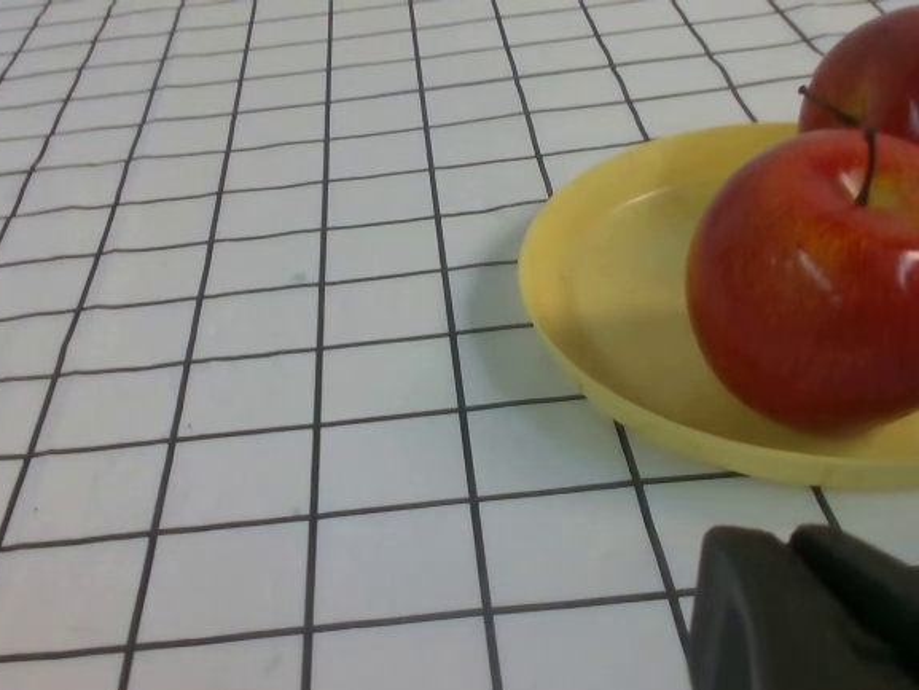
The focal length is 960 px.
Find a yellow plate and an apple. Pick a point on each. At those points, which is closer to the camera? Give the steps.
Yellow plate: at (602, 262), depth: about 35.7 cm
Apple: at (803, 250), depth: about 24.1 cm
Compare the depths: 24.1 < 35.7
Answer: apple
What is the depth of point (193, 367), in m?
0.35
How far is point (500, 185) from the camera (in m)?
0.41
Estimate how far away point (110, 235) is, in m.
0.42
